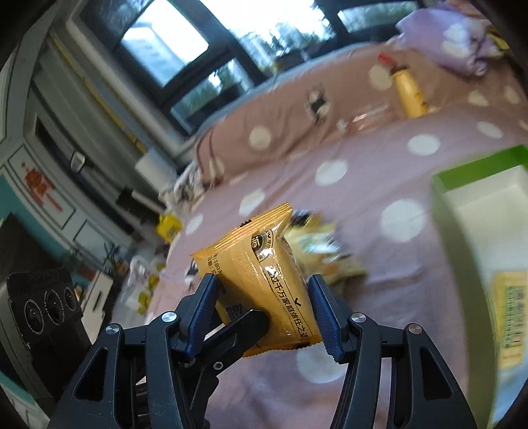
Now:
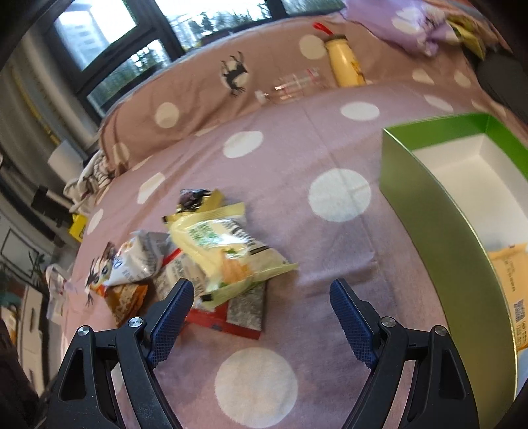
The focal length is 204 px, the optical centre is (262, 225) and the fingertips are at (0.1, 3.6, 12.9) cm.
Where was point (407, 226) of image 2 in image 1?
[446, 247]
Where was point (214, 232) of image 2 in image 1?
[316, 242]
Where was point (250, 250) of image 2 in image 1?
[339, 257]
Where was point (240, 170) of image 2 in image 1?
[330, 196]
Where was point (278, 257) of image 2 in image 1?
[356, 263]
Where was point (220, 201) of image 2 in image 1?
[320, 220]
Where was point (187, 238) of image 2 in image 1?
[298, 246]
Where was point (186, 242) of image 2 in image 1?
[297, 248]
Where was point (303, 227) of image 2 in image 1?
[375, 243]
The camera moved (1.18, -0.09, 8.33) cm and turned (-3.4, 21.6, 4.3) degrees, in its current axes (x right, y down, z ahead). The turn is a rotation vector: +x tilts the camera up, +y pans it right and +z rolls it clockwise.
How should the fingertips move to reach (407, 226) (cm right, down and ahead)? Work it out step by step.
Same point in image 1: (446, 247)
Lens distortion: too large to triangulate
Depth ≈ 14.5 cm
Right of the camera ≈ 12.6 cm
Down from the camera ≈ 0.1 cm
From the fingertips = (right, down, depth) - fingertips = (12.6, 0.1, 14.5) - (0.1, 3.6, 12.9) = (12.5, -3.5, 1.6) cm
Would closing now pinch that exact spot? no
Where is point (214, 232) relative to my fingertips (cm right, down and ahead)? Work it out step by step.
Same point in image 1: (316, 242)
Lens distortion: too large to triangulate
Depth ≈ 16.0 cm
Right of the camera = (x - centre x) × depth / focal length = (214 - 262) × 16.0 / 204 = -3.8 cm
Down from the camera = (y - centre y) × depth / focal length = (232 - 225) × 16.0 / 204 = 0.5 cm
From the fingertips = (right, down, depth) - fingertips = (-3.8, 0.5, 16.0) - (0.1, 3.6, 12.9) = (-3.9, -3.1, 3.1) cm
Would closing now pinch that exact spot? no
